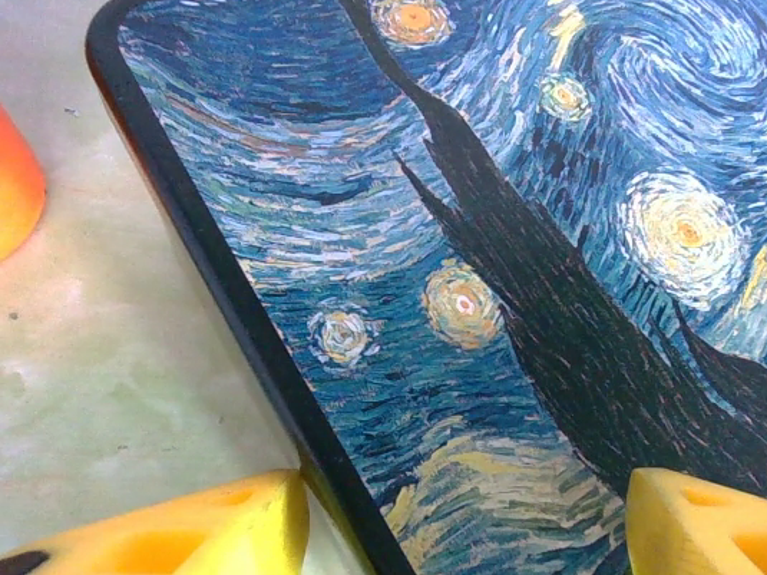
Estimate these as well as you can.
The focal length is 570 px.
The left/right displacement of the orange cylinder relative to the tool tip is 0.118 m left.
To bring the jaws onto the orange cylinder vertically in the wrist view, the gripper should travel 0.027 m up.
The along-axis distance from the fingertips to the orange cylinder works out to 0.072 m.
